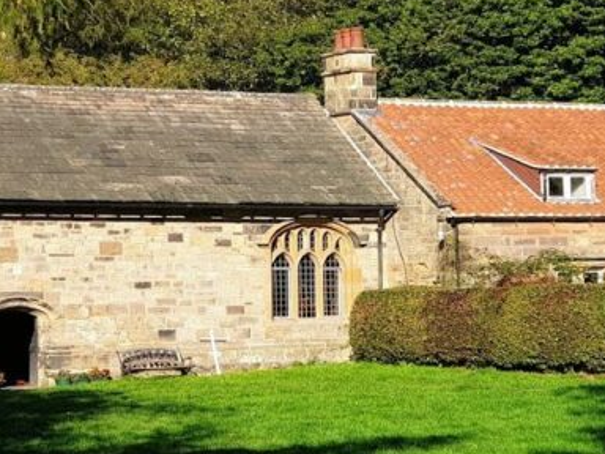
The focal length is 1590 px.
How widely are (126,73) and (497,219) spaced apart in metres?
19.8

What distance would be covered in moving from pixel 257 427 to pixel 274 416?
1.32 m

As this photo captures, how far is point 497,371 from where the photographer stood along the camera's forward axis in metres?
29.6

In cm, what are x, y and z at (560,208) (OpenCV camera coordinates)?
(551, -39, 3406)

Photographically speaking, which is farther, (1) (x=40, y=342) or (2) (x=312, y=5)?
(2) (x=312, y=5)

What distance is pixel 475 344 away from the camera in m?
30.2

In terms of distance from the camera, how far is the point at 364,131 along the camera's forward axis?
117ft

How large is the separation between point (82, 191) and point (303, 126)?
7119 mm

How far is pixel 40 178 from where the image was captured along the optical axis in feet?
100

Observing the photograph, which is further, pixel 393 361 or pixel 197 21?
pixel 197 21

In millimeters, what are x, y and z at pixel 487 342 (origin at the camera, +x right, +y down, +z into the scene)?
(3458, 2157, 29893)

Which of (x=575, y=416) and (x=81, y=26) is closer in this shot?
(x=81, y=26)

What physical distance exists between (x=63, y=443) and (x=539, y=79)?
107ft

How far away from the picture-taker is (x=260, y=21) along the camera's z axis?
178ft

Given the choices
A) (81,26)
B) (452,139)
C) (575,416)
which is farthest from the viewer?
(452,139)

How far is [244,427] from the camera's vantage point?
21.7 metres

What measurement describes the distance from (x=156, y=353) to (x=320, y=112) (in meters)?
8.56

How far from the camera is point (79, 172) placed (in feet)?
102

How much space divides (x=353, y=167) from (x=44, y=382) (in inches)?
340

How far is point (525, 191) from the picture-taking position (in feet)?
113

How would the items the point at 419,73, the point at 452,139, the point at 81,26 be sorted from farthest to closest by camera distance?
1. the point at 419,73
2. the point at 452,139
3. the point at 81,26

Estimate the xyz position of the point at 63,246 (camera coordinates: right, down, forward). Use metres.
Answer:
(-4.58, 0.38, 30.41)

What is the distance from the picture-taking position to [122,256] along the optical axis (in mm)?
31036
